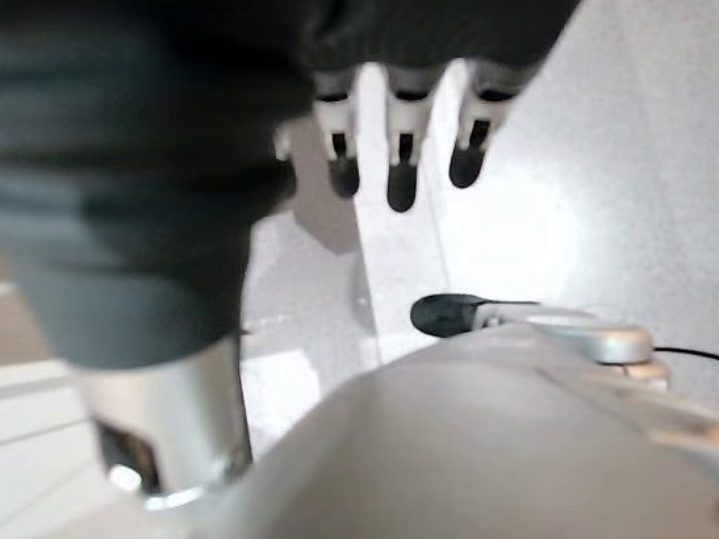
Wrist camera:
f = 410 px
[request] What's the spatial distance between the point at column 103, row 7 and the point at column 51, row 130, in meters? Reply in plain English.
[reply] roughly 0.016 meters
[request] Quick check: how far is the point at column 195, row 349 from the point at column 210, row 534, in meters? Reply in plain English.
[reply] approx 0.032 meters
[request] What is the distance between the camera and the point at column 413, row 100, in meters? Reply in plain English.
[reply] It's about 0.147 meters away.
[request] Under 0.1 meters from the camera, the point at column 51, row 130? Answer yes or no.
[reply] Yes.
